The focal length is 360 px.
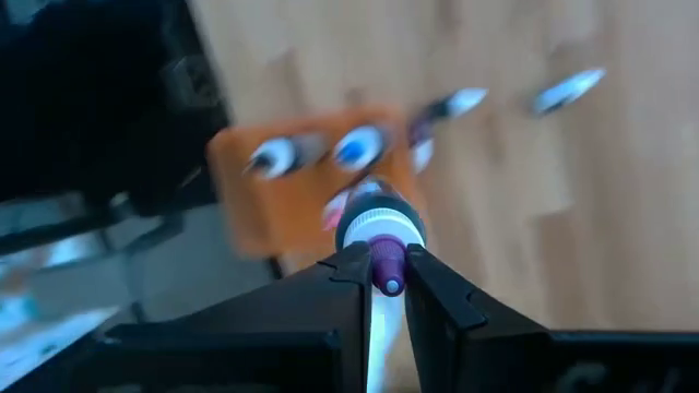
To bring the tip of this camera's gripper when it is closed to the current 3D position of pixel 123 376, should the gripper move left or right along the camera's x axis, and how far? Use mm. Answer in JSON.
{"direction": "left", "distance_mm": 35}

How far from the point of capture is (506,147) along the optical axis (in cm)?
32.5

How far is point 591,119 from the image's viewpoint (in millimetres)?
299

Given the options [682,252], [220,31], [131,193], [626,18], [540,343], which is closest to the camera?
[540,343]

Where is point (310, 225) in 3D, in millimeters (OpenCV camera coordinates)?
(-51, 33, 400)

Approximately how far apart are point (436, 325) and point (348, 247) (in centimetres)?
3.8

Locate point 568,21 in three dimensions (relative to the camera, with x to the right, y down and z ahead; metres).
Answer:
(0.172, -0.142, 0.286)

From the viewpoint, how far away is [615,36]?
11.03 inches

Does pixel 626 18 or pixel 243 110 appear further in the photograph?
pixel 243 110

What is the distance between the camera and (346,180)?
1.234 feet

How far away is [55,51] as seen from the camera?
1.467 feet

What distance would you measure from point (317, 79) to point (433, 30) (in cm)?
12.0

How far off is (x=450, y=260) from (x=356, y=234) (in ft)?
0.914

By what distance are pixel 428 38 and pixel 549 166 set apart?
0.521ft

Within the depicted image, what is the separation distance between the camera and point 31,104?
0.484 m

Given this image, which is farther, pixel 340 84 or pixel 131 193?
pixel 131 193

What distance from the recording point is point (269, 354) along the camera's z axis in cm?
3.6

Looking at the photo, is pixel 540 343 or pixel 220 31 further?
pixel 220 31

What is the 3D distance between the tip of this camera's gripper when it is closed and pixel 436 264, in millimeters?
23

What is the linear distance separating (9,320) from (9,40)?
55.0 centimetres

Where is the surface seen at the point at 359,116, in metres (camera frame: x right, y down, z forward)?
(0.003, -0.080, 0.356)

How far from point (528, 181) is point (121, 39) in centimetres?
47.4

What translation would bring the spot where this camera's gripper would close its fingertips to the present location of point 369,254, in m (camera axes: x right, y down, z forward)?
(-0.007, -0.002, -0.012)

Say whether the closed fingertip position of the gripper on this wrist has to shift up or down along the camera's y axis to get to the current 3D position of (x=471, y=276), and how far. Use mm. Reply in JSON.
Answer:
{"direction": "down", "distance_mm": 65}

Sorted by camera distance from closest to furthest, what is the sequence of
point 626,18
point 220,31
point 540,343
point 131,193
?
point 540,343, point 626,18, point 220,31, point 131,193

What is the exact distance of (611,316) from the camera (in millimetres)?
336

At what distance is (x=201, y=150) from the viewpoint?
1.385 feet
